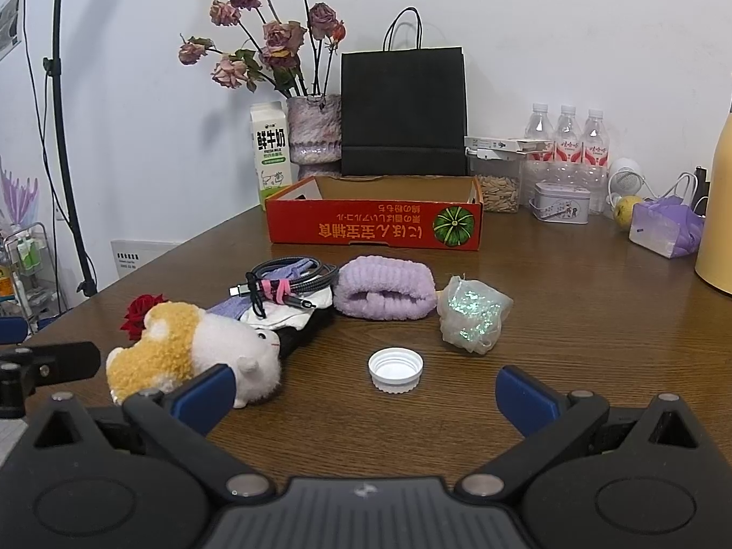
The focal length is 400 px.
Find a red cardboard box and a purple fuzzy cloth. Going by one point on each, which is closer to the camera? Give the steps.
Red cardboard box: pixel (397, 212), depth ≈ 56.1 cm
Purple fuzzy cloth: pixel (373, 287), depth ≈ 38.4 cm
Depths: 38.4 < 56.1
Answer: purple fuzzy cloth
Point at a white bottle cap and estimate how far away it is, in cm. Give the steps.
Position in the image: (394, 367)
Edges: (369, 370), (422, 370)
Size in the image = 422 − 369 = 53 px
Physical size ≈ 4.0 cm
Distance = focal length × physical size / size in the image = 400 × 4.0 / 53 = 30.2 cm
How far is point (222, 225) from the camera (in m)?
0.753
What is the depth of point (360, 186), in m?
0.789
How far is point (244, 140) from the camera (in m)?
0.976
